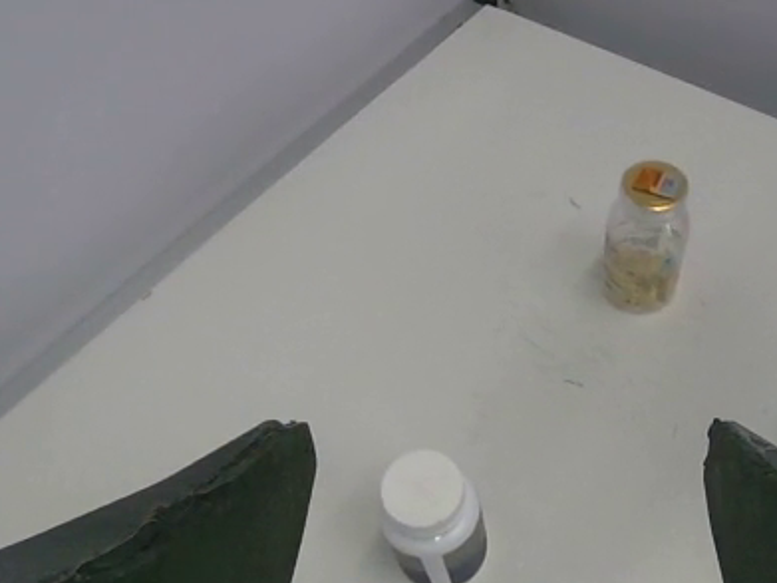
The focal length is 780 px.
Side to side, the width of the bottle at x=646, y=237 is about 5 cm.
